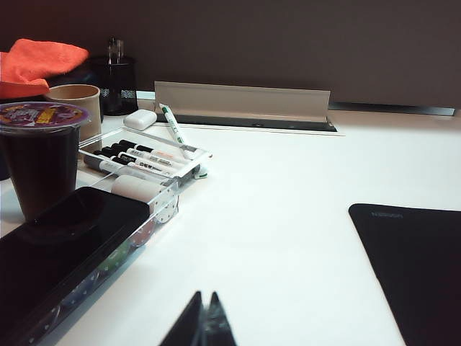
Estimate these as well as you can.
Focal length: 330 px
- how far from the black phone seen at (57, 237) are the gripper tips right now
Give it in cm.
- ~21.2 centimetres
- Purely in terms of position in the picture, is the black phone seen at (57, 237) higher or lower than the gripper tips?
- Higher
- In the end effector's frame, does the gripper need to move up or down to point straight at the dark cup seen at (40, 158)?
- Down
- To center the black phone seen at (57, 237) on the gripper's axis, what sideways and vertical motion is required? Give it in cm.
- Left: 13.3 centimetres, then down: 9.1 centimetres
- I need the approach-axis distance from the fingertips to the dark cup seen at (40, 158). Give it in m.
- ~0.212 metres
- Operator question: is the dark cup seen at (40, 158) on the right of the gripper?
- No
